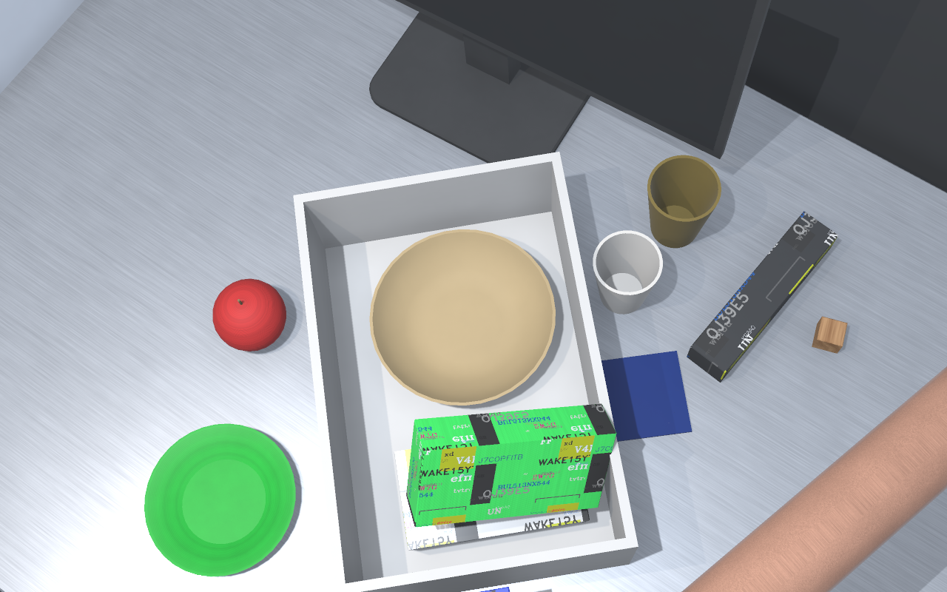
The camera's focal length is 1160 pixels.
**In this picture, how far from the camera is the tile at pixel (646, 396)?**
It's about 1.147 m away.

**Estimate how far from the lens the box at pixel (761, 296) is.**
Close to 1.141 m.

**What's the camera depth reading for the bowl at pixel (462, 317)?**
That's 1.183 m.

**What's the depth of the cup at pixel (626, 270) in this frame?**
1.186 m from the camera.

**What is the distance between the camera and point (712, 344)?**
Somewhere near 1.127 m.

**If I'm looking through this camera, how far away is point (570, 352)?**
1.167 m, roughly.

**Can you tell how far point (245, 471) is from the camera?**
1.144 m or so.

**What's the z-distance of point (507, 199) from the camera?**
Close to 1.177 m.

